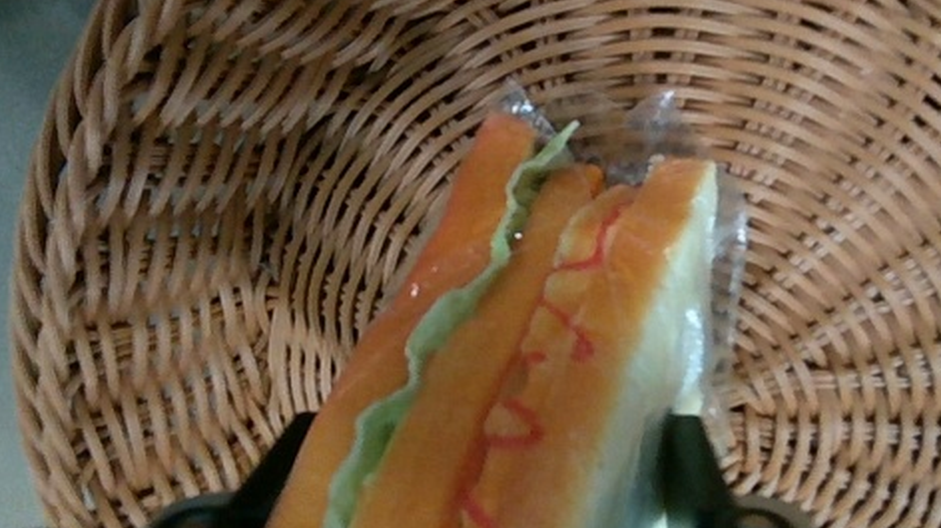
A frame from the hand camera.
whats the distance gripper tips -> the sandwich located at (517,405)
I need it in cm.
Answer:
4.6
